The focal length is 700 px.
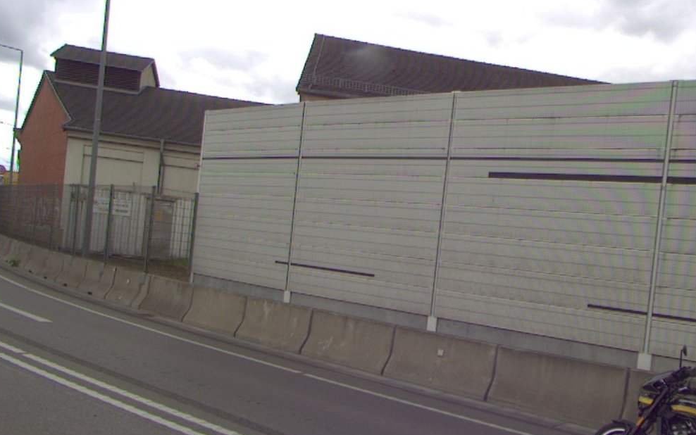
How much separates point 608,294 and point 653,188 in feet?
5.56

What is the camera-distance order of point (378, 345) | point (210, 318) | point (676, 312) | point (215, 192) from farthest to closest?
point (215, 192) → point (210, 318) → point (378, 345) → point (676, 312)

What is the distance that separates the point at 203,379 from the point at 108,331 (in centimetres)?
433

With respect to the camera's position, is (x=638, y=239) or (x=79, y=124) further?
(x=79, y=124)

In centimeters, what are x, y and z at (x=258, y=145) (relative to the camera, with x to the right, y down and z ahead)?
(-201, -160, 1678)

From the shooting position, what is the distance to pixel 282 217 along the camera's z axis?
52.0ft

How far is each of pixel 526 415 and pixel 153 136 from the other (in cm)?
2549

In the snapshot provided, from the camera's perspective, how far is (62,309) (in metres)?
15.3

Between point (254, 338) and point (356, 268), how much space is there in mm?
2402

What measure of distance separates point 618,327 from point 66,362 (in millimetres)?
7738

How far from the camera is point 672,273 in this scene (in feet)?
32.2

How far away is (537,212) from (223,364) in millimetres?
5548

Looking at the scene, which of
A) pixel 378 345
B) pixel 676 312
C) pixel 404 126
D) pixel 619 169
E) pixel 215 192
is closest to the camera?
pixel 676 312

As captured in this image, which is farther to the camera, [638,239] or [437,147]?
[437,147]

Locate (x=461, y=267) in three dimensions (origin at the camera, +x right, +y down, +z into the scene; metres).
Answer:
(2.05, 0.85, 12.32)

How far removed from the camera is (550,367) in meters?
9.52

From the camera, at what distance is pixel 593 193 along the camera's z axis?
10.8m

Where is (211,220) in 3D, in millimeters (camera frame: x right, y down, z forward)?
(-3327, 112, 17955)

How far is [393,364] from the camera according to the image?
1131 centimetres

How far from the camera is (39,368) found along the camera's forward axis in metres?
8.35

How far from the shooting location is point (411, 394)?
9847mm

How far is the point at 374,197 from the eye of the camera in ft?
45.8

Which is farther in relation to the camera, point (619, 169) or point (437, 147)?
point (437, 147)
